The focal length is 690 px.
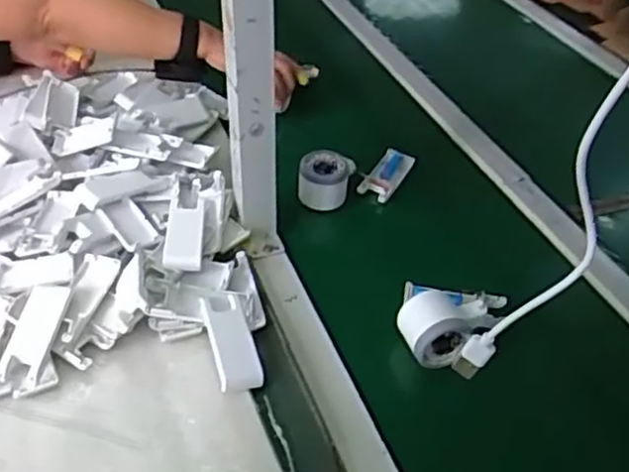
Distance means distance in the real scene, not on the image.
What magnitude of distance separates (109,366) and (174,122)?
1.290 ft

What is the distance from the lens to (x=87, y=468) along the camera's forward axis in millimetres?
563

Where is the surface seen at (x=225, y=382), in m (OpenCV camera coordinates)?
(-0.079, 0.130, 0.612)

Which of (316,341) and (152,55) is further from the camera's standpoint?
(152,55)

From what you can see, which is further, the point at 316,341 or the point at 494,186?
the point at 494,186

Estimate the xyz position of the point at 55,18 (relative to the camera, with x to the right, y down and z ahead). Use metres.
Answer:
(-0.359, -0.302, 0.956)

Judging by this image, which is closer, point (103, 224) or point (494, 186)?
point (103, 224)

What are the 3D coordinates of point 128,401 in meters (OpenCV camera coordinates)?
(-0.165, 0.146, 0.609)

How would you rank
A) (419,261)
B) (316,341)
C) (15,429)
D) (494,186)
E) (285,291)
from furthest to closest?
(494,186) → (419,261) → (285,291) → (316,341) → (15,429)

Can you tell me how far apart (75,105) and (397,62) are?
0.55m

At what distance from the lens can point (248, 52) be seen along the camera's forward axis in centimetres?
64.6

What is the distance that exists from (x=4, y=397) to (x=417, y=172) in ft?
1.87

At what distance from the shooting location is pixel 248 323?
26.18 inches

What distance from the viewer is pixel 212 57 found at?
3.066 ft

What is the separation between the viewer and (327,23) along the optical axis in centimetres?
123.9

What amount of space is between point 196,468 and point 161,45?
592 mm

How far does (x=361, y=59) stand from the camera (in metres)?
1.19

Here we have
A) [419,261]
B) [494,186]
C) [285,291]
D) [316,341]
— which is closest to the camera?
[316,341]

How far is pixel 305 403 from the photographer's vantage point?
61.4 centimetres

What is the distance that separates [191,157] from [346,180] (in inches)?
7.34

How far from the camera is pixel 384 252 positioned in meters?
0.82

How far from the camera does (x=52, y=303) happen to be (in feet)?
2.17

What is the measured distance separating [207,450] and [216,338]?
10.7 cm
